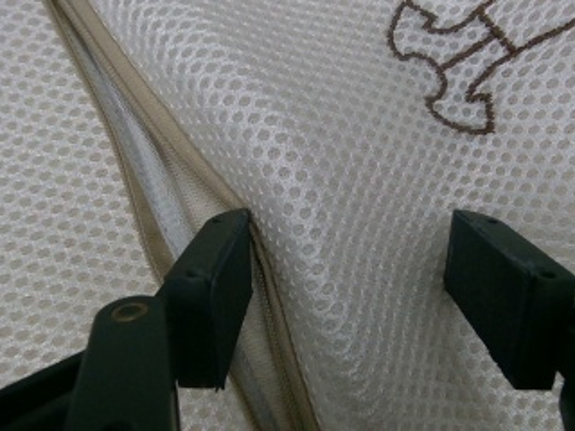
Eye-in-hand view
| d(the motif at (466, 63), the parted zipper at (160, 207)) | 9.2 centimetres |
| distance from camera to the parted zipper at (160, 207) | 9.7 centimetres |
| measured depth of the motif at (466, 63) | 10.7 centimetres |
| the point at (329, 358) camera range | 8.9 centimetres |
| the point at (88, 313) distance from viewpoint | 9.7 centimetres |
